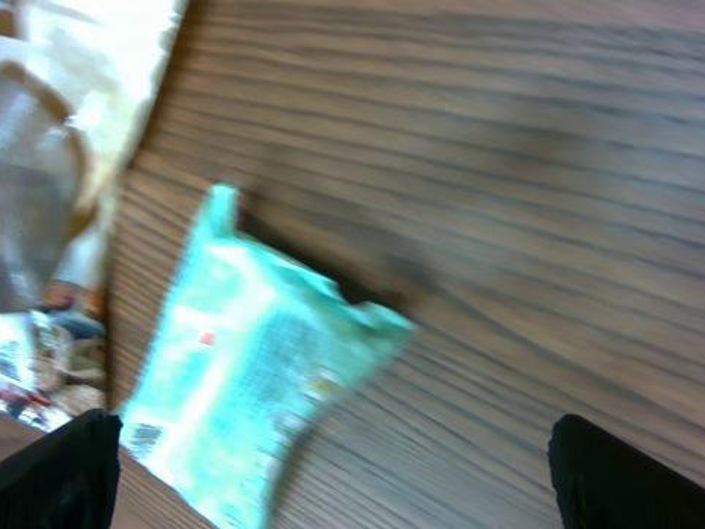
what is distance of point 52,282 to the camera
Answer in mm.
188 millimeters
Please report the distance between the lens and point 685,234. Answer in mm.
132 millimeters
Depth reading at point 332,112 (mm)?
164 millimeters
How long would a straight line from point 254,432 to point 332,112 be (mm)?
111 millimeters
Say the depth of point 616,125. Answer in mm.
135 millimeters
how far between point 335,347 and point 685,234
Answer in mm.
103 millimeters
